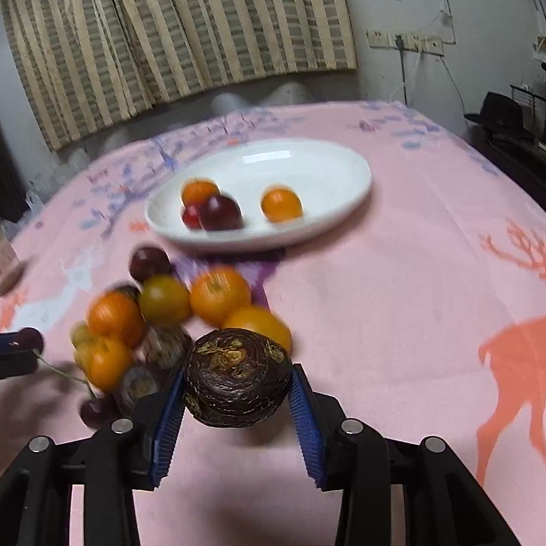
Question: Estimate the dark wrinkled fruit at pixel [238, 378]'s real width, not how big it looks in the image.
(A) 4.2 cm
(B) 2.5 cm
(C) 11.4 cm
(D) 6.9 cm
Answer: (A)

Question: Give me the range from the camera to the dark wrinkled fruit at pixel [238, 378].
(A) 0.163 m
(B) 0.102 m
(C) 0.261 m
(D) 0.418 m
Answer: (B)

